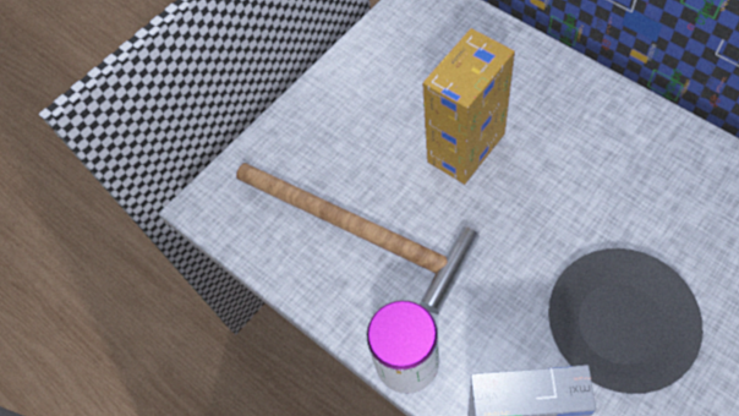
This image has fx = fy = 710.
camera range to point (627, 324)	32.0 in.
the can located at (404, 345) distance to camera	28.4 in.
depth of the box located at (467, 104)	30.4 in.
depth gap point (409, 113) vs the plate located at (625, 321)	6.7 in.
